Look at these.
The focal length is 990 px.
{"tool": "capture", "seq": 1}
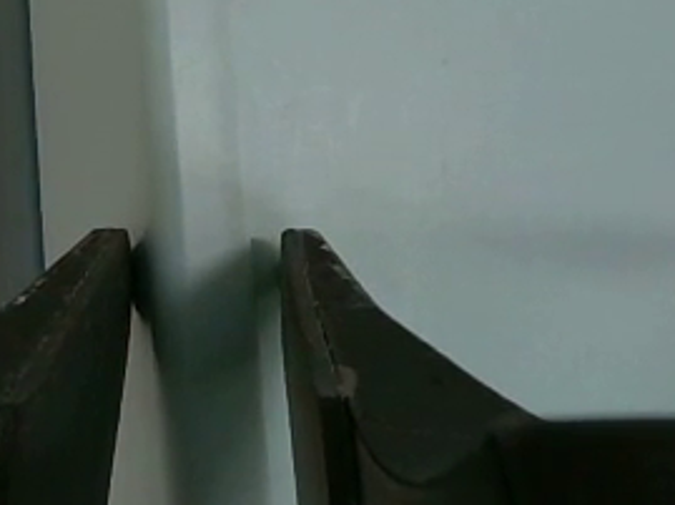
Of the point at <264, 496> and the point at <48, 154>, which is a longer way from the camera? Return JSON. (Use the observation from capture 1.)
{"result": "point at <48, 154>"}
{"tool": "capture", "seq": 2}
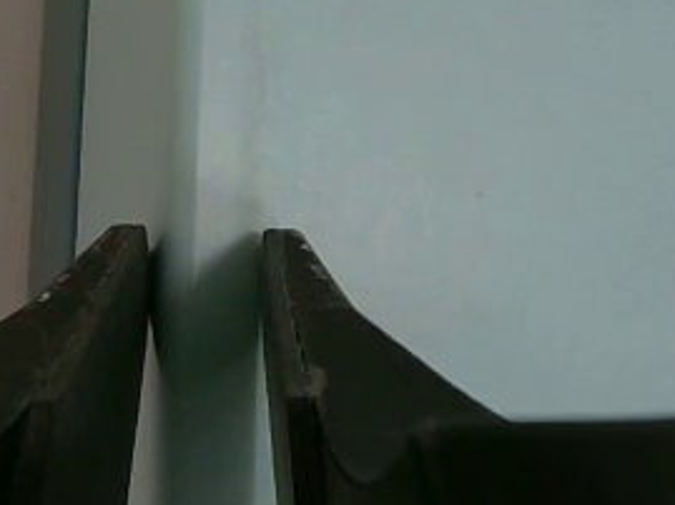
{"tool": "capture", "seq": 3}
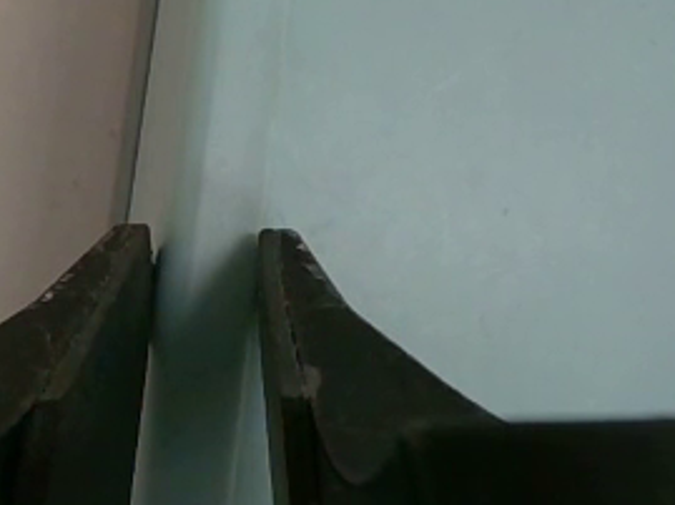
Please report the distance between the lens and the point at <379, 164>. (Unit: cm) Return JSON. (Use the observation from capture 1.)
{"result_cm": 16.3}
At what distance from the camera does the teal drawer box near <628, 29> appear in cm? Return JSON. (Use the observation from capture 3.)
{"result_cm": 19.7}
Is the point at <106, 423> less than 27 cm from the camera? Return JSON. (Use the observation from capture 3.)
{"result": true}
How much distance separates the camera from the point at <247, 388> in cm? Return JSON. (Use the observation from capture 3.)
{"result_cm": 15.2}
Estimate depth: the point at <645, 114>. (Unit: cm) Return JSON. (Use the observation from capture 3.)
{"result_cm": 19.7}
